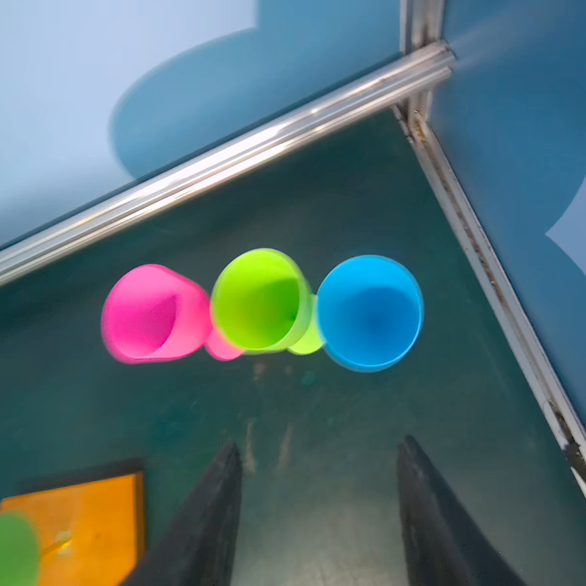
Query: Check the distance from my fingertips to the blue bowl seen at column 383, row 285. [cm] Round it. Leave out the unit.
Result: 21
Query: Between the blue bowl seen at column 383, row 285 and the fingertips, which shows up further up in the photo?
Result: the blue bowl seen at column 383, row 285
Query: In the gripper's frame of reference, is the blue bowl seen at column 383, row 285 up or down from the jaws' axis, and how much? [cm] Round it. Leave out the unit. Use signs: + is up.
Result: -5
